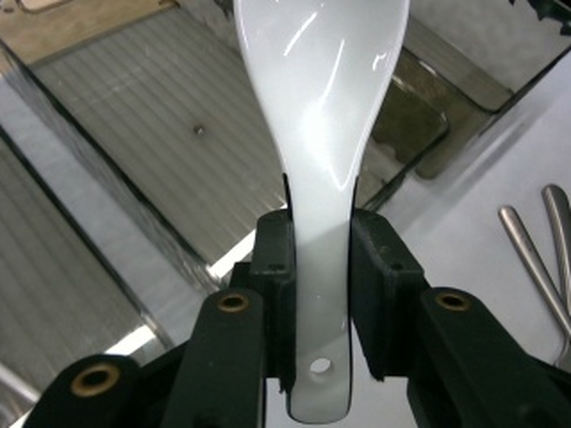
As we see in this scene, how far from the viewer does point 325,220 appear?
0.297ft

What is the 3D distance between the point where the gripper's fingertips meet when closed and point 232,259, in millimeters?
132

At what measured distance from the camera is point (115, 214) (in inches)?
9.45

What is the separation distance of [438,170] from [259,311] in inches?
9.71

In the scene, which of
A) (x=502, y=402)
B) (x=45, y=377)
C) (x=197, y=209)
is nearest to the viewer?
(x=502, y=402)

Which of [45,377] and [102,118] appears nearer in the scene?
[45,377]

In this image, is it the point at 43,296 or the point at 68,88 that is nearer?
the point at 43,296

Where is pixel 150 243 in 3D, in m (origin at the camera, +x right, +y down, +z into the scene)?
(-0.082, 0.018, 0.235)

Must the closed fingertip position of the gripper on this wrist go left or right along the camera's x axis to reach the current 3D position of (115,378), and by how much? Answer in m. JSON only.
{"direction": "left", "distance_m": 0.035}

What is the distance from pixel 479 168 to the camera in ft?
0.997

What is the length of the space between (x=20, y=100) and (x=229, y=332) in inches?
11.27

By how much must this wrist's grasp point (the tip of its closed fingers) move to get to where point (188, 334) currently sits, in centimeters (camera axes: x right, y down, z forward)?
(-6.4, 6.0, 10.3)

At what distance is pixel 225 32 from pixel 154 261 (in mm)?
207

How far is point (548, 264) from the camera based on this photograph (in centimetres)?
27.3

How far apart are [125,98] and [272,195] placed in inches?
5.10

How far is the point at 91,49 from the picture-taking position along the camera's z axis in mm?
296

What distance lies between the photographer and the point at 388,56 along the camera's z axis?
3.38 inches

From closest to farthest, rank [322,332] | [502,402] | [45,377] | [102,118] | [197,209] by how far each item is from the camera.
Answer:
[502,402], [322,332], [45,377], [197,209], [102,118]

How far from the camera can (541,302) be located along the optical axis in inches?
10.20

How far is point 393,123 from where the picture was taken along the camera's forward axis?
248 millimetres

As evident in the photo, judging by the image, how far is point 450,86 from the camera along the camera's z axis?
0.737 feet

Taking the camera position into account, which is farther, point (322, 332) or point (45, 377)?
point (45, 377)

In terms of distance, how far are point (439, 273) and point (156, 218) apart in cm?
18.7

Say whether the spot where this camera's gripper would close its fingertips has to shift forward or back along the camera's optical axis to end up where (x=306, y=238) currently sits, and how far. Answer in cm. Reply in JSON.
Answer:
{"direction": "back", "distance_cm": 2.2}

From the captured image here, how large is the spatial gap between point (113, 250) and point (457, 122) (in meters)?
0.222

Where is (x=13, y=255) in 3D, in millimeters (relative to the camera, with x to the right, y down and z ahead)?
(-155, 24, 220)

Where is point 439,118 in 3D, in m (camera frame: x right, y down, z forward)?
(0.086, -0.053, 0.214)
